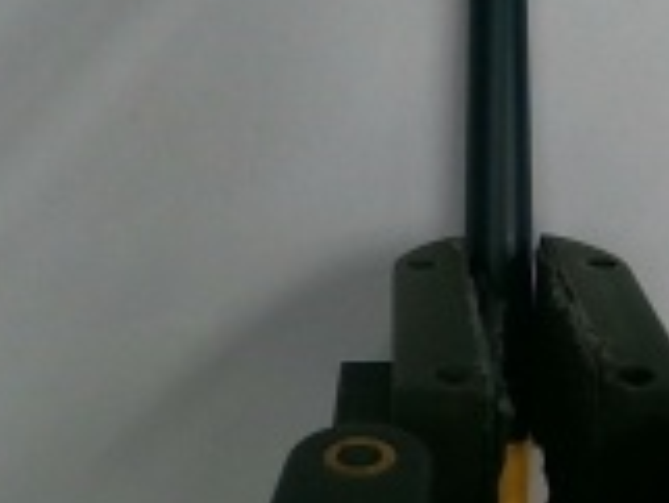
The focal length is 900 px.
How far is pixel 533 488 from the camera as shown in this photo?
0.300 ft

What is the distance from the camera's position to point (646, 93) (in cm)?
11.0

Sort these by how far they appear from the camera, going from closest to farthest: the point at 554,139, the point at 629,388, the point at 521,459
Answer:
the point at 629,388 → the point at 521,459 → the point at 554,139

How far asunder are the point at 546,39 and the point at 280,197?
0.04m

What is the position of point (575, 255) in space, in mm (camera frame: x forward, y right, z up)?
(89, 24, 0)

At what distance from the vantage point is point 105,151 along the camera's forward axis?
0.372 feet

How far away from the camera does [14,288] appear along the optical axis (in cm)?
11.4

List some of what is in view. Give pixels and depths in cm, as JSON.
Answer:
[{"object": "dark brush", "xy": [500, 27], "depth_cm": 10.7}]

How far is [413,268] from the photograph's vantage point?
0.10m

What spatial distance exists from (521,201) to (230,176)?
0.04 m

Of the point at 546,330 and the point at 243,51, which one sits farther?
the point at 243,51

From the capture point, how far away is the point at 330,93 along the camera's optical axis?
0.11 metres

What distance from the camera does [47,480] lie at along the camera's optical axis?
0.11m

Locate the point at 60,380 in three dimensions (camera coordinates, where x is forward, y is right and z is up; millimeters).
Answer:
(113, -33, -16)

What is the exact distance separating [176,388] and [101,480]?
0.01 metres

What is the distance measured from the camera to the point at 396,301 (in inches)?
3.38

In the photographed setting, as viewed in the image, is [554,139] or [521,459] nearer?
[521,459]
